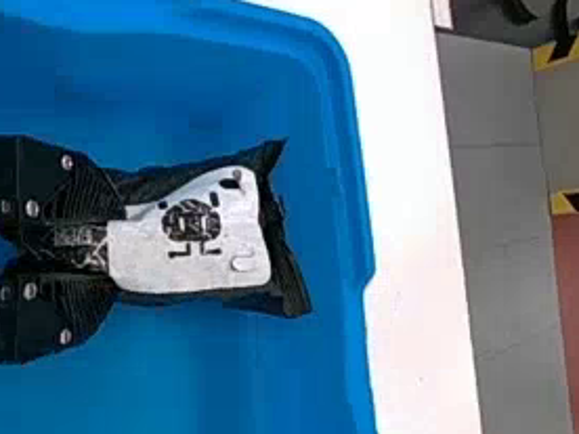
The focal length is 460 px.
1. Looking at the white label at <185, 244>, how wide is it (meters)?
about 0.04 m
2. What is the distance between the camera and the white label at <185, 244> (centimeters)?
about 19 cm
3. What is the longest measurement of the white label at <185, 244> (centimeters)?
about 6 cm
